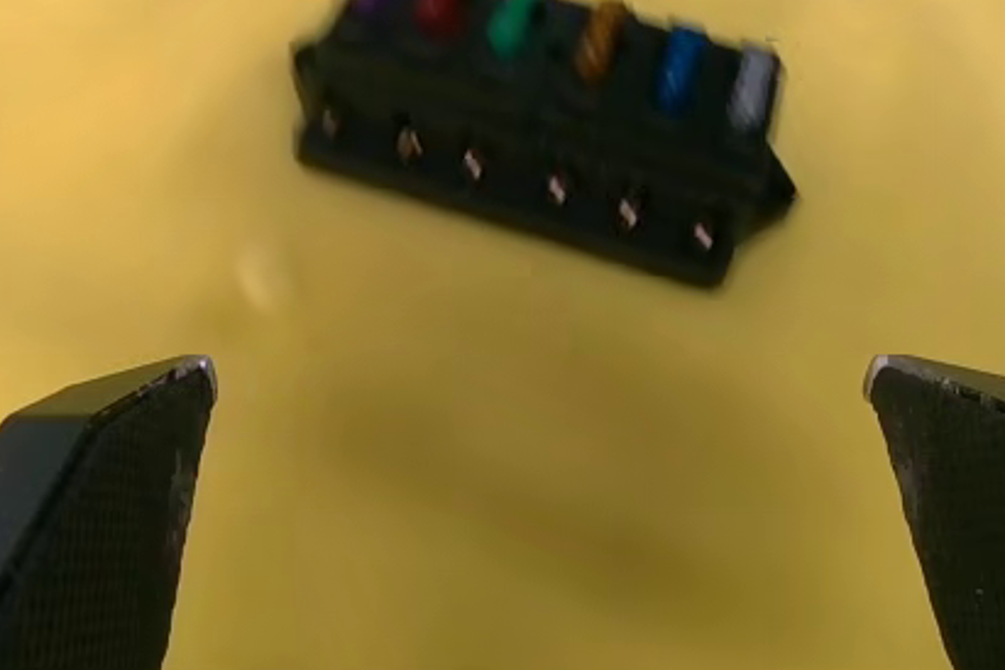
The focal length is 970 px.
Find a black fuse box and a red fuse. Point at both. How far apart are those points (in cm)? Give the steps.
Black fuse box: at (585, 125), depth ≈ 19.0 cm
Red fuse: at (438, 11), depth ≈ 19.5 cm
Gap in the image plane ≈ 3.8 cm
Depth gap = 19.5 - 19.0 = 0.5 cm
Straight-line distance = √(gap in the image plane² + depth gap²) = √(3.8² + 0.5²) = 3.8 cm
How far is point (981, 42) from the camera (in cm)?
25.3
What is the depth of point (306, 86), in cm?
20.7
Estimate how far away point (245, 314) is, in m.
0.19
